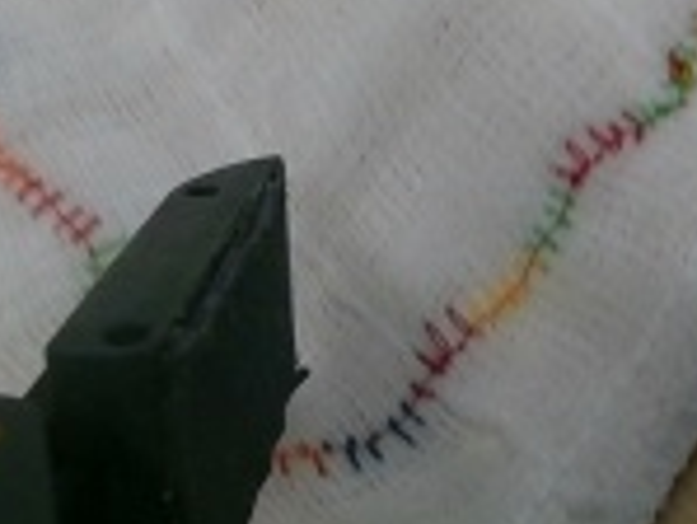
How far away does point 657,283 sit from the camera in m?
0.121

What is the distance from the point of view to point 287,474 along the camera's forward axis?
0.381 feet

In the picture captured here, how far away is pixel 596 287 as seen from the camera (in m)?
0.121

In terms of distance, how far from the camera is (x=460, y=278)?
0.122 meters

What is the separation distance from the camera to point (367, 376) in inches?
4.68

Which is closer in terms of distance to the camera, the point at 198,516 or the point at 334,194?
the point at 198,516

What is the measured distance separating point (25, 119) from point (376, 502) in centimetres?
6.2

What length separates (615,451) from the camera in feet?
0.379

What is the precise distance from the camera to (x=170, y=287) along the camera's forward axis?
7.5 centimetres

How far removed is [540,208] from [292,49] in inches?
1.49

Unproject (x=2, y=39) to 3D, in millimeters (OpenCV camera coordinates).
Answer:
(-43, -28, 132)

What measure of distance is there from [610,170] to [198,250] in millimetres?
64

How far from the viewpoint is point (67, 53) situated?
0.430 feet

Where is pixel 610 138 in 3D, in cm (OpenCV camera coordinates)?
(3.4, -1.6, 12.7)

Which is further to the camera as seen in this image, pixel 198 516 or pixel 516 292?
pixel 516 292

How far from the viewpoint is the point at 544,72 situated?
0.424ft

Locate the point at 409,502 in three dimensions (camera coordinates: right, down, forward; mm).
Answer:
(7, 26, 115)

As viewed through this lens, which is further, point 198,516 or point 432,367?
point 432,367

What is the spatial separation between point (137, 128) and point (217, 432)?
0.206 feet
